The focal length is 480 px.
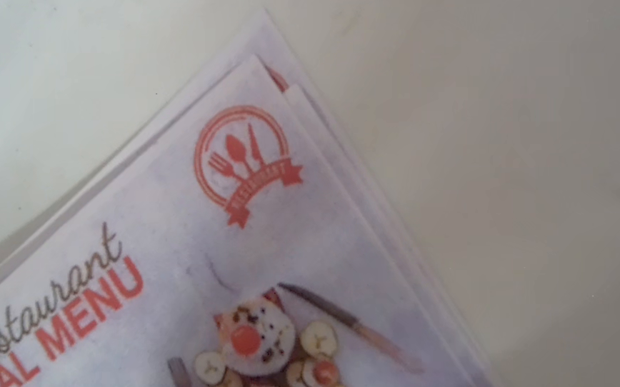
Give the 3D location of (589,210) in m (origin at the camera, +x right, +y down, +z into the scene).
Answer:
(0.044, 0.003, 0.082)

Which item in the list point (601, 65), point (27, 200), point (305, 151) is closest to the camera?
point (601, 65)

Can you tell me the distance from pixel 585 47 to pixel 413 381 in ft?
0.201

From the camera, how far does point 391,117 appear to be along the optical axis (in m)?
0.092

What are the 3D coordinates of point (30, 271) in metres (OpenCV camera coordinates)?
(-0.073, 0.019, 0.116)

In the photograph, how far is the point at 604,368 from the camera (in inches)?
3.31

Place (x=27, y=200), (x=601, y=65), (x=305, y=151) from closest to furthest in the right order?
1. (x=601, y=65)
2. (x=305, y=151)
3. (x=27, y=200)

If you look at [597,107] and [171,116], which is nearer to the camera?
[597,107]

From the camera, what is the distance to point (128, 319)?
111 mm

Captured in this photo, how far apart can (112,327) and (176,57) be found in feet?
0.203

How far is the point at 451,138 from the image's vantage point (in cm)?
8.9

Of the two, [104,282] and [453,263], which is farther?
[104,282]

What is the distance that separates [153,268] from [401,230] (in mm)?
58

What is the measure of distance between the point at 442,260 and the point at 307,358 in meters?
0.035

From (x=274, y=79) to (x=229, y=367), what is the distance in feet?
0.197

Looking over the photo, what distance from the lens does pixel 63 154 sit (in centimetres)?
11.8

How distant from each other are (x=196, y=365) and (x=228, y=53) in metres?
0.066

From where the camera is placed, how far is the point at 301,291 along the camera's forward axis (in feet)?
0.337

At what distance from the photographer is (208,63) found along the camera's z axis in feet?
0.335

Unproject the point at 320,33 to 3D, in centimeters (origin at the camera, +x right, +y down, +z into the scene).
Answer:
(0.1, -2.8, 9.4)

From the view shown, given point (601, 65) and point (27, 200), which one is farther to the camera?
point (27, 200)

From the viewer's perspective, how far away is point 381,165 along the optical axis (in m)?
0.094

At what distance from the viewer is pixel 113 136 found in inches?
4.41
